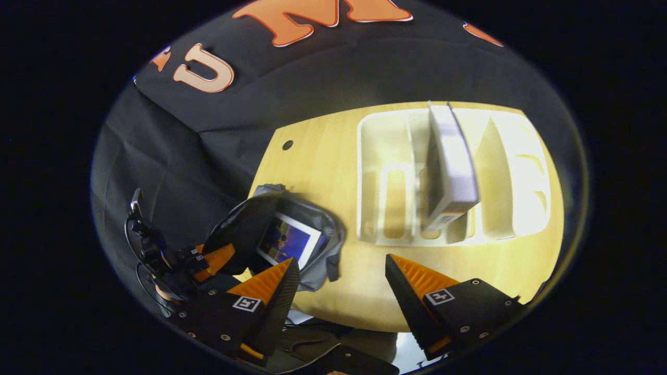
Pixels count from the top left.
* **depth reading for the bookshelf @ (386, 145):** 32.4 centimetres
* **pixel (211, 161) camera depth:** 84.1 centimetres
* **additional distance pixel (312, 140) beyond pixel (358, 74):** 23.8 centimetres
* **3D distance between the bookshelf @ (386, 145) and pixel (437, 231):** 23.7 centimetres
